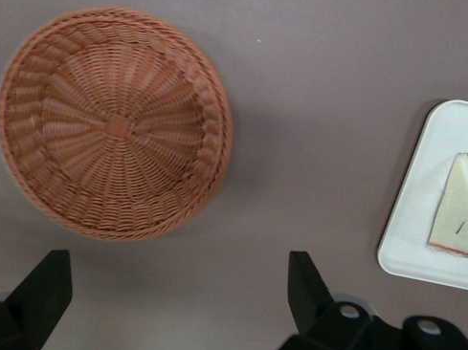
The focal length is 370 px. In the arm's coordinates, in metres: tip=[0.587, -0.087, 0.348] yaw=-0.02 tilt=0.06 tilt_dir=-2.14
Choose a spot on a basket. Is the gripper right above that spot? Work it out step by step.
Basket: at (115, 113)
Going straight down, the gripper lands at: (207, 124)
Error right in the picture ≈ -0.122 m
Error up in the picture ≈ 0.012 m
Picture right, in the arm's axes = (cos(yaw), sin(yaw)) = (cos(-0.02), sin(-0.02)) = (1.000, -0.020)
Picture up, in the arm's axes = (-sin(yaw), cos(yaw)) = (0.020, 1.000)
Move = error right × picture right + error up × picture up = -0.122 × (1.000, -0.020) + 0.012 × (0.020, 1.000) = (-0.122, 0.014) m
Goal = tip + move = (0.587, -0.087) + (-0.122, 0.014) = (0.465, -0.073) m
Distance to move = √((-0.122)² + 0.014²) = 0.123 m
Lined up (within 0.02 m)? 0.123 ≥ 0.02, so no
